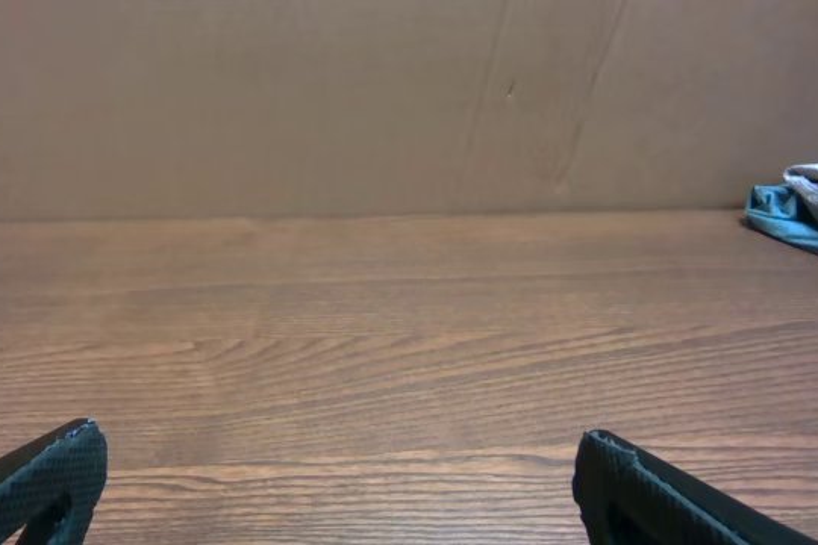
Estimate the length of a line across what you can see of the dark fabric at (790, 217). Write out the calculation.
True span ≈ 5.4 cm
Edges: (782, 239), (800, 196)
Span in pixels = √((800 − 782)² + (239 − 196)²) = 47 px
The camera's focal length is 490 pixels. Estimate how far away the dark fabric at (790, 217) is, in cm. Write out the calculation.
Depth = focal length × true span / span in pixels = 490 × 5.4 / 47 = 56.3 cm
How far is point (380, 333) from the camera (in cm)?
40.5
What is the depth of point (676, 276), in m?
0.496
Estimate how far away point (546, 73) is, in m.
0.556
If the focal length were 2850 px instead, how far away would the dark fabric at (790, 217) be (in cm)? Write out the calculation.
Depth = focal length × true span / span in pixels = 2850 × 5.4 / 47 = 327.4 cm
